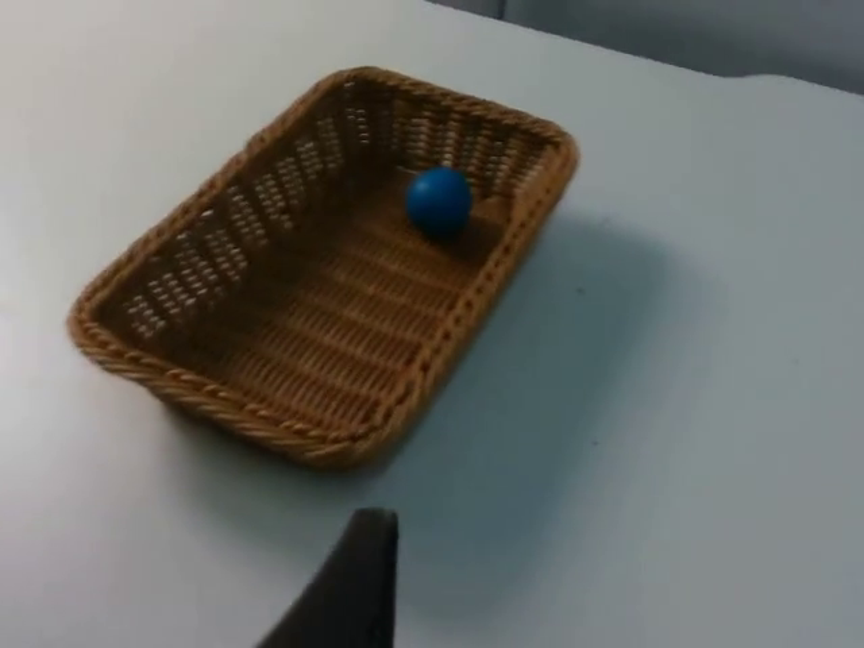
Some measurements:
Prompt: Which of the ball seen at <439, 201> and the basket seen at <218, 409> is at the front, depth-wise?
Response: basket

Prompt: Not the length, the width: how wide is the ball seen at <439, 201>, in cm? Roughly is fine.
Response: 4

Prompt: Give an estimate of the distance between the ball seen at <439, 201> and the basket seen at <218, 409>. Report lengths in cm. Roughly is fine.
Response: 22

